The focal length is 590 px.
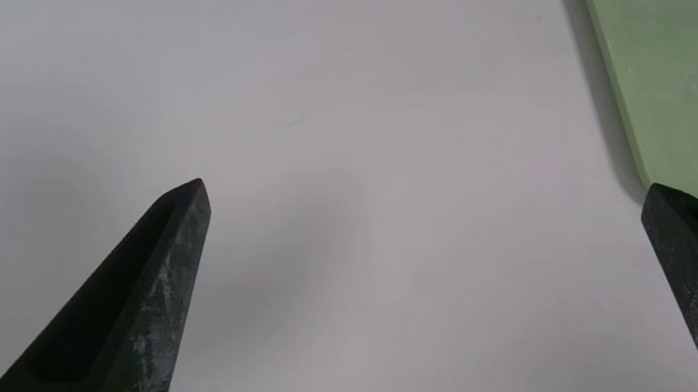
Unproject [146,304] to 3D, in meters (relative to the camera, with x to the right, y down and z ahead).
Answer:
(-0.028, 0.015, 0.084)

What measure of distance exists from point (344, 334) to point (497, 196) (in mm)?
95

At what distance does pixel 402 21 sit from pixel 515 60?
0.059 meters

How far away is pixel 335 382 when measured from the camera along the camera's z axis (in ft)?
0.857

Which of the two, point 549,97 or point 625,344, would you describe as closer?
point 625,344

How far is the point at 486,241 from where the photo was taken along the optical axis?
10.52 inches

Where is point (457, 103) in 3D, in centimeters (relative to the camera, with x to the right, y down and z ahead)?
(5.3, -4.4, 28.1)

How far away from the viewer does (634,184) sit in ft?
0.874

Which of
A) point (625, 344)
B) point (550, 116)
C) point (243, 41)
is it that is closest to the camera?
point (625, 344)

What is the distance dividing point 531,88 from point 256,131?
0.439 feet

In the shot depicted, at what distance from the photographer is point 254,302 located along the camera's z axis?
271 mm

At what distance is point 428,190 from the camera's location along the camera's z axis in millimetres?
274

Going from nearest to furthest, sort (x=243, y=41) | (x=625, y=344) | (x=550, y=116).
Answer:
(x=625, y=344) < (x=550, y=116) < (x=243, y=41)

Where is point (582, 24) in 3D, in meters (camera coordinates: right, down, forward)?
(0.115, -0.084, 0.283)

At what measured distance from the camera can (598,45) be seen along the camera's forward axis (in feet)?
0.920

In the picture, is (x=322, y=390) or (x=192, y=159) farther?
(x=192, y=159)

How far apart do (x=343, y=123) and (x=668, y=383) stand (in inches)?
7.50

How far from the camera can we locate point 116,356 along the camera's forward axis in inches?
2.89

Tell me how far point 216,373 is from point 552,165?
0.183 meters

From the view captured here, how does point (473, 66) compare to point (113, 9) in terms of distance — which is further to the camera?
point (113, 9)

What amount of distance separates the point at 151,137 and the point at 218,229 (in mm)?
57

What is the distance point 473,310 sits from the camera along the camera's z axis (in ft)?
0.859

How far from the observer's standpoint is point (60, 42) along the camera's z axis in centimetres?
30.4
